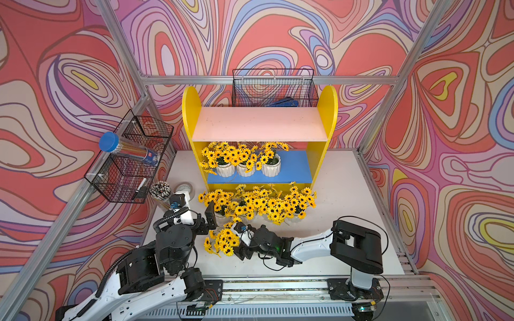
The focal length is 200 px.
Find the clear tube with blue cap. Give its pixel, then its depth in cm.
(151, 156), 76.7 cm
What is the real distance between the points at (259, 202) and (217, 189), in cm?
18.6
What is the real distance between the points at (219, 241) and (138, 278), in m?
0.332
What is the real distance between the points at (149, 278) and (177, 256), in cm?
7.3
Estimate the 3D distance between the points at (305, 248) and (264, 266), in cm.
18.2
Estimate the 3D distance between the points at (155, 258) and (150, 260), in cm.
1.5
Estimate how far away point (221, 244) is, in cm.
71.7
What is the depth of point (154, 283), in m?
0.421
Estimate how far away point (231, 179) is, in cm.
91.3
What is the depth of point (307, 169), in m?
0.951
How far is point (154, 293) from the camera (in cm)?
58.7
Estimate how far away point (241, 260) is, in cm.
73.8
